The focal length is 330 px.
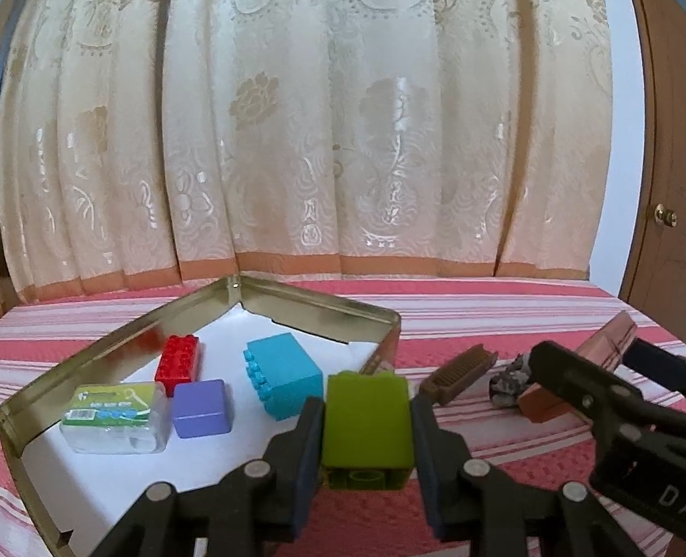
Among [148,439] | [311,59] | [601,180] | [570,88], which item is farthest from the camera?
[601,180]

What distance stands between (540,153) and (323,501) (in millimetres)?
544

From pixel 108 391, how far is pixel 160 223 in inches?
11.74

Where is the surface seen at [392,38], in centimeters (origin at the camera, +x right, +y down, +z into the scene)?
(6.0, -33.8, 37.1)

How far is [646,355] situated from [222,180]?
495mm

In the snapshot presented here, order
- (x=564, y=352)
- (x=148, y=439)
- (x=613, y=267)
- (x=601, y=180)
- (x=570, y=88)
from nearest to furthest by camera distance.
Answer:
(x=564, y=352) → (x=148, y=439) → (x=570, y=88) → (x=601, y=180) → (x=613, y=267)

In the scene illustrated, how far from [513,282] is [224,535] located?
564 mm

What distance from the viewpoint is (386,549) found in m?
0.125

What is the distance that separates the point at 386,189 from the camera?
1.513 ft

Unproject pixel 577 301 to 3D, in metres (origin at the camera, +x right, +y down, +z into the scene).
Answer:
(0.390, 0.027, 0.454)

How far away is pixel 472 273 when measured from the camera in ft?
1.742

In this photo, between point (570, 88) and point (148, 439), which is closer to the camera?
point (148, 439)

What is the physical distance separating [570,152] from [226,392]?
608 mm

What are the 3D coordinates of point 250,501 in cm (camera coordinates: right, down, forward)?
(-2.2, 4.9, 6.0)

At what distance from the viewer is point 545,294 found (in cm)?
47.6

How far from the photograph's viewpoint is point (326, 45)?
14.27 inches

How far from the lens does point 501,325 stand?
1.212 ft

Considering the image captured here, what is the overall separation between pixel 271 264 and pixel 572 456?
44.3 centimetres

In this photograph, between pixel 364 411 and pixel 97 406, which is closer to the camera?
pixel 364 411

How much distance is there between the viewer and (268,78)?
0.379 m

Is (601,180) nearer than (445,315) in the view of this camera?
No

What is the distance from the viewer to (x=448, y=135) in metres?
0.452

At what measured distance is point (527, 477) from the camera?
16.2cm
